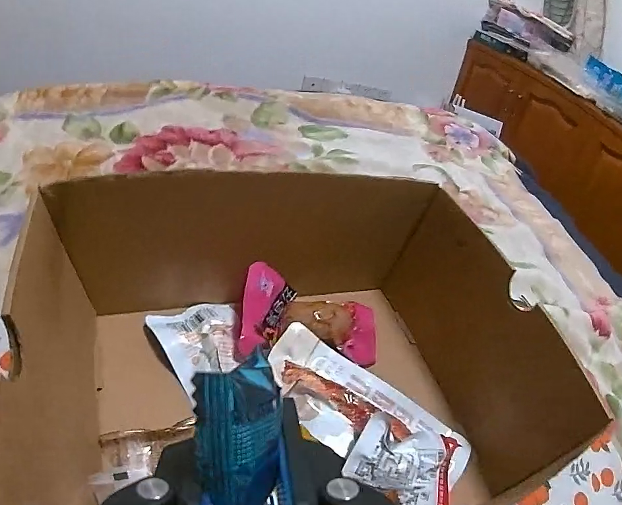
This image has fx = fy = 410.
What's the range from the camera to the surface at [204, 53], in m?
1.419 m
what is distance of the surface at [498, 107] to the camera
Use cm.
160.1 cm
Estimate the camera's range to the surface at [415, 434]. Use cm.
25.3 cm
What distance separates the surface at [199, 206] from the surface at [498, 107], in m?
1.743 m
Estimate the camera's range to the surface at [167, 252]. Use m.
0.280 m
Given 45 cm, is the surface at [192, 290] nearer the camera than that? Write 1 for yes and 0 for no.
1
